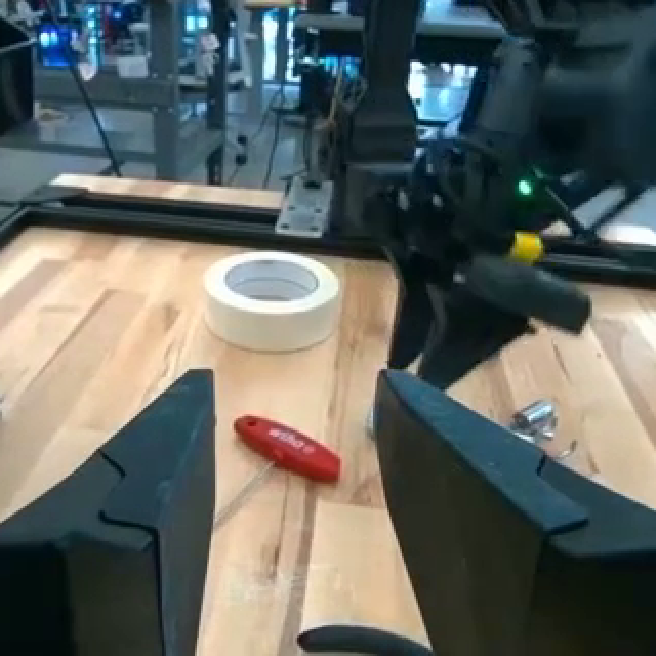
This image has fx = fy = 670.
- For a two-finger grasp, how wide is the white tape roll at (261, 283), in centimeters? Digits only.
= 10.9
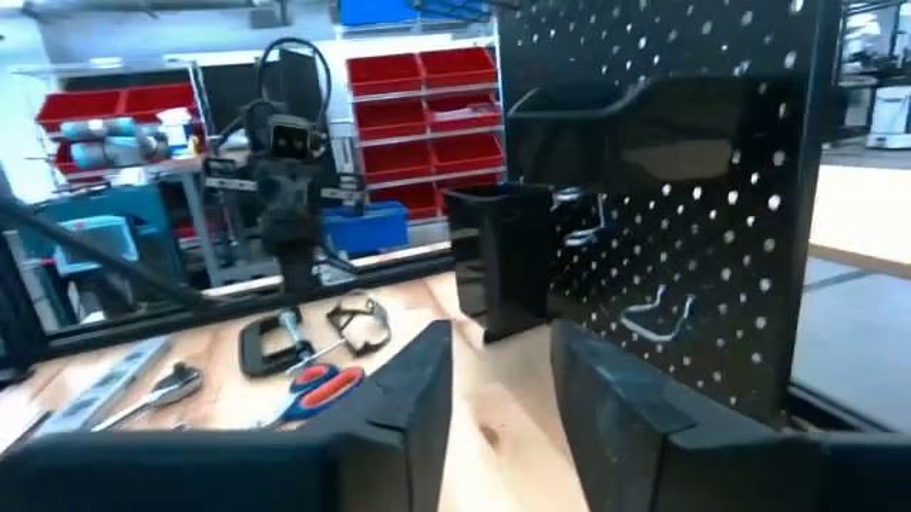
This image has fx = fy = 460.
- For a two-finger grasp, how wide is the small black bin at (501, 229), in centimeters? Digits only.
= 9.4
